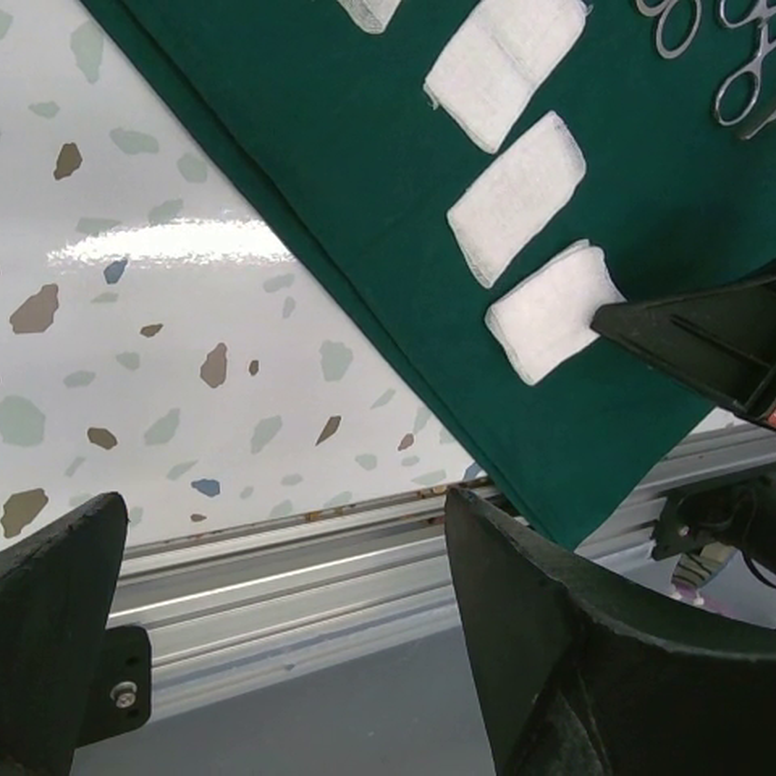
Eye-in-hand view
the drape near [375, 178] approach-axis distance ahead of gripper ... 15.6 cm.
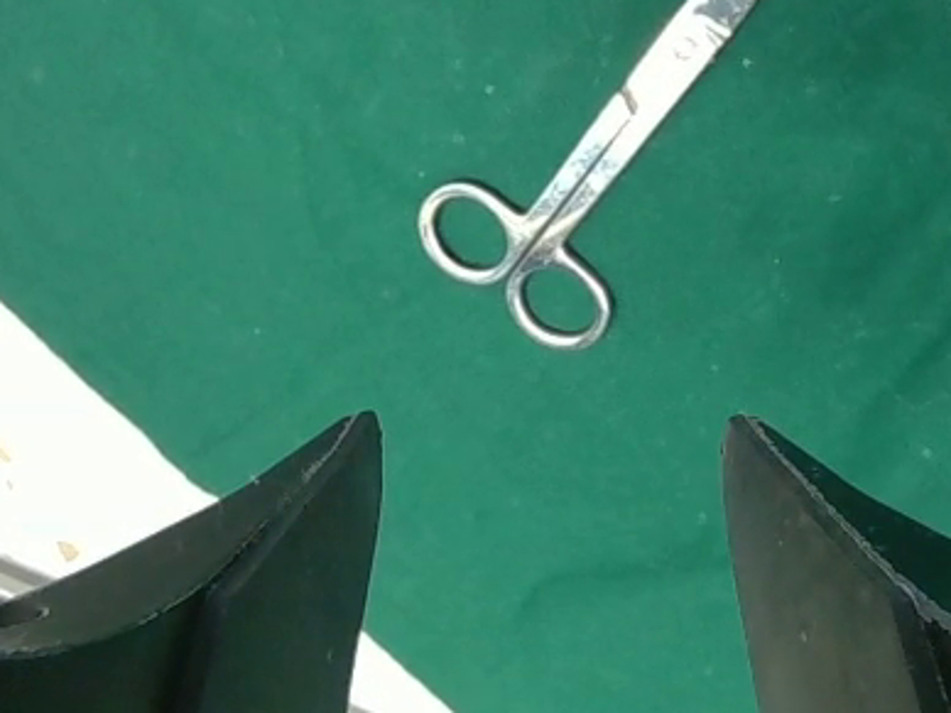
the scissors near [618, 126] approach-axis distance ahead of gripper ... 8.2 cm.
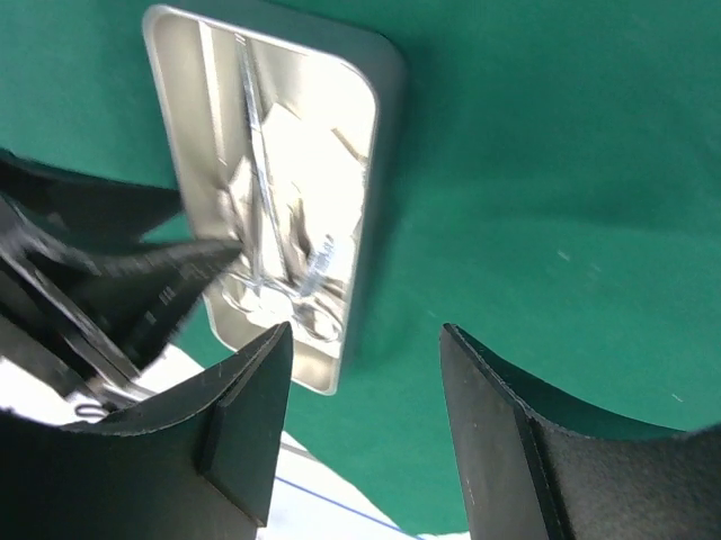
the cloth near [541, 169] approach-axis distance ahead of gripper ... 4.6 cm.
